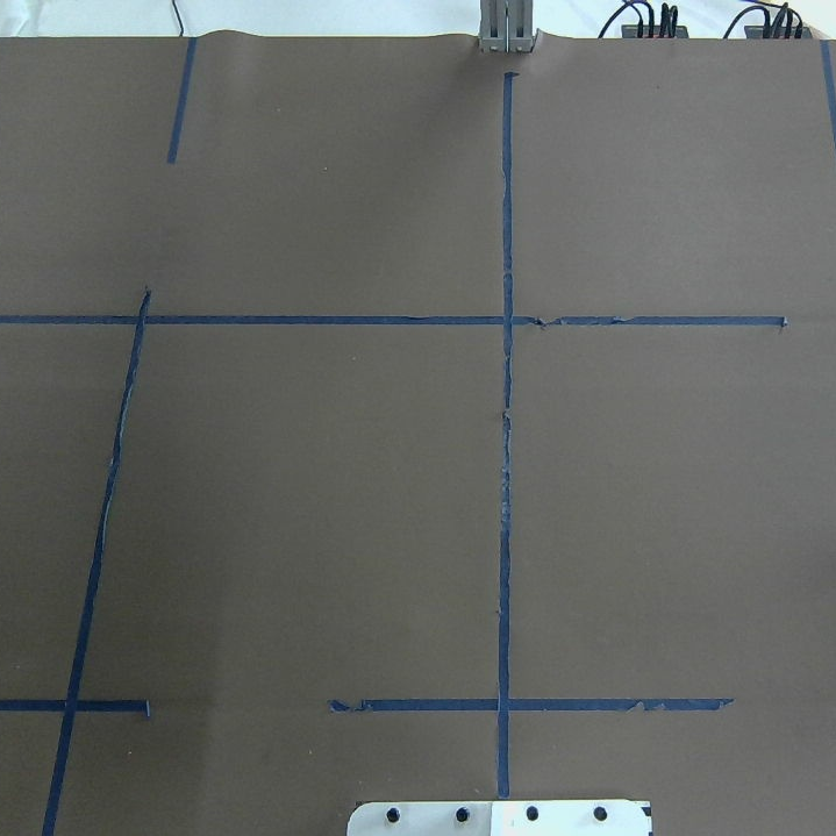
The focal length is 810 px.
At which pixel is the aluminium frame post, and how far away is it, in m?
(505, 26), 0.991 m
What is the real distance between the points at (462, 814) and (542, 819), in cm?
7.0
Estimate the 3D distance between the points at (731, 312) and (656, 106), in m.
0.296
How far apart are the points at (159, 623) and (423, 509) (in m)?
0.272
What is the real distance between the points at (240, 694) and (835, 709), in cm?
55.6
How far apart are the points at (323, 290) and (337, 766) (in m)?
0.494
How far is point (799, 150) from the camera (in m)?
0.982
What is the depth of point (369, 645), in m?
0.772
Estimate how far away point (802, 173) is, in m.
0.972
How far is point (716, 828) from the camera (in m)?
0.718
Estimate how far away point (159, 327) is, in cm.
89.3
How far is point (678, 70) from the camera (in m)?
1.026
